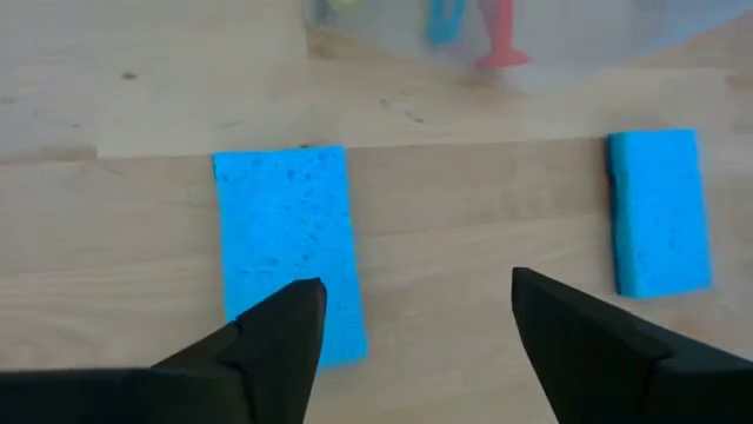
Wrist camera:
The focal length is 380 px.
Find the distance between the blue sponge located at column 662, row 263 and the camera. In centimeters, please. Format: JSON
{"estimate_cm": 23.6}
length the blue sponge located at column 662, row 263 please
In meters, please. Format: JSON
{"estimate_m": 0.103}
